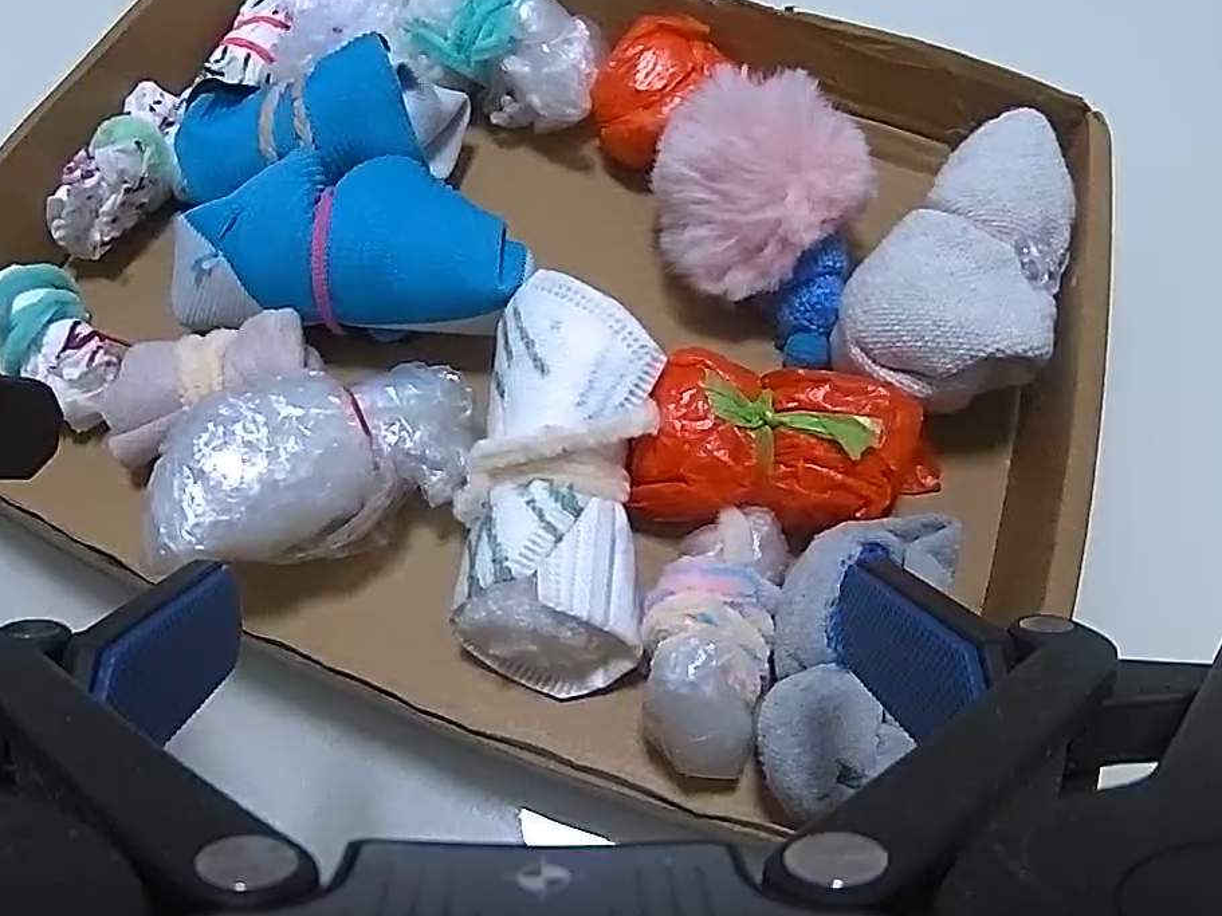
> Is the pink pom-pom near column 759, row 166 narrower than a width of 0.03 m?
No.
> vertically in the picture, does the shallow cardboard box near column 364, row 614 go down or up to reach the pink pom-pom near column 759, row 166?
up
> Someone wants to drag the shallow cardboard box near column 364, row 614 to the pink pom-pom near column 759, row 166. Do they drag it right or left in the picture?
right
